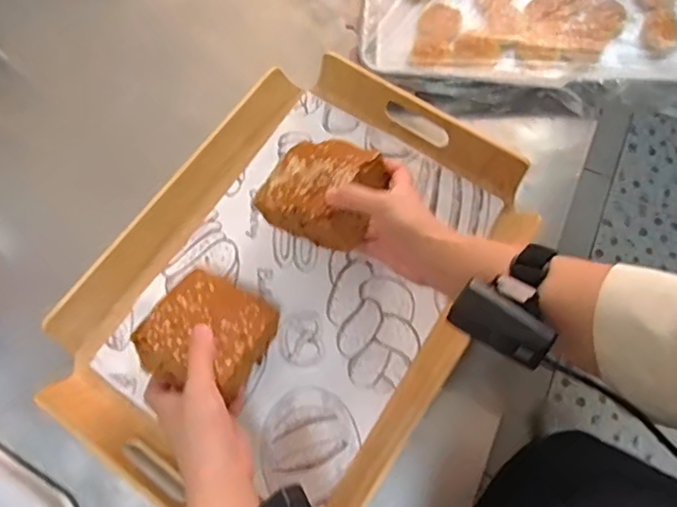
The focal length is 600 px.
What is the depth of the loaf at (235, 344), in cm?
52.0
